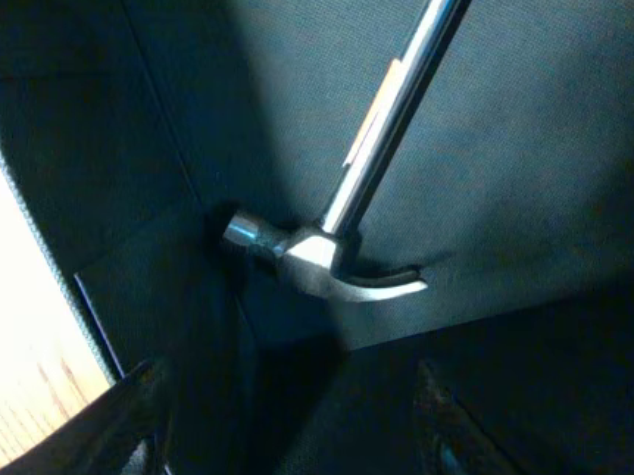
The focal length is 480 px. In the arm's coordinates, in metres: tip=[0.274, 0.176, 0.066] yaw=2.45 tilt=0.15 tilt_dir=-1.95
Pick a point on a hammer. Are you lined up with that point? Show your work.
Hammer: at (311, 253)
Where the gripper would land: (301, 266)
Offset right in the picture ≈ 0.003 m
Offset up in the picture ≈ 0.005 m
Picture right, in the arm's axes = (cos(yaw), sin(yaw)) = (cos(2.45), sin(2.45)) = (-0.770, 0.638)
Picture up, in the arm's axes = (-sin(yaw), cos(yaw)) = (-0.638, -0.770)
Move = offset right · picture right + offset up · picture up = 0.003 · (-0.770, 0.638) + 0.005 · (-0.638, -0.770) = (-0.005, -0.002) m
Goal = tip + move = (0.274, 0.176) + (-0.005, -0.002) = (0.269, 0.174) m
Distance to move = √((-0.005)² + (-0.002)²) = 0.005 m
Lined up (within 0.02 m)? 0.005 < 0.02, so yes
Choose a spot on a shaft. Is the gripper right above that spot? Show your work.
Shaft: at (408, 78)
Where the gripper would land: (301, 266)
Offset right in the picture ≈ 0.033 m
Offset up in the picture ≈ 0.062 m
Picture right, in the arm's axes = (cos(yaw), sin(yaw)) = (cos(2.45), sin(2.45)) = (-0.770, 0.638)
Picture up, in the arm's axes = (-sin(yaw), cos(yaw)) = (-0.638, -0.770)
Move = offset right · picture right + offset up · picture up = 0.033 · (-0.770, 0.638) + 0.062 · (-0.638, -0.770) = (-0.065, -0.027) m
Goal = tip + move = (0.274, 0.176) + (-0.065, -0.027) = (0.209, 0.149) m
Distance to move = √((-0.065)² + (-0.027)²) = 0.070 m
Lined up (within 0.02 m)? 0.070 ≥ 0.02, so no
